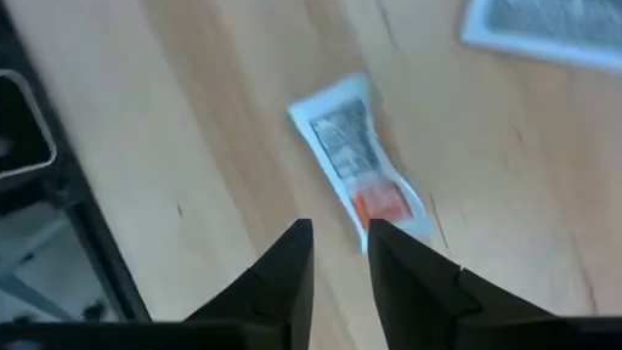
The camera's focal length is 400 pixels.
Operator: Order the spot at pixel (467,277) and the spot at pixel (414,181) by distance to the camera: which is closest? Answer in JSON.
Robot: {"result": "spot at pixel (467,277)"}
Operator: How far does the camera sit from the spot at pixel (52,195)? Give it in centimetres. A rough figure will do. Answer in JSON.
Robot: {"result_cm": 19}
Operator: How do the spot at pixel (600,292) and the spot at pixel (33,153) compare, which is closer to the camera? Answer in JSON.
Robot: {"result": "spot at pixel (600,292)"}
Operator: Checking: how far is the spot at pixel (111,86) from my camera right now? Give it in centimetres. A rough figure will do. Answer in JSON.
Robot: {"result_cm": 17}
